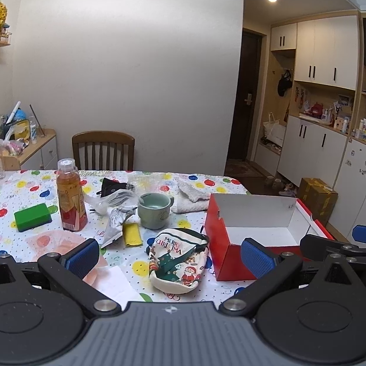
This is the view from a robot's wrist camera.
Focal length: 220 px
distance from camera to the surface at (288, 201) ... 0.61 metres
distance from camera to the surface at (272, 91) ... 3.01 metres
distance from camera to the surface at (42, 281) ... 0.08 metres
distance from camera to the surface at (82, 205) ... 0.54 metres
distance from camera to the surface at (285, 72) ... 2.88 metres
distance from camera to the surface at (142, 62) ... 1.29 metres
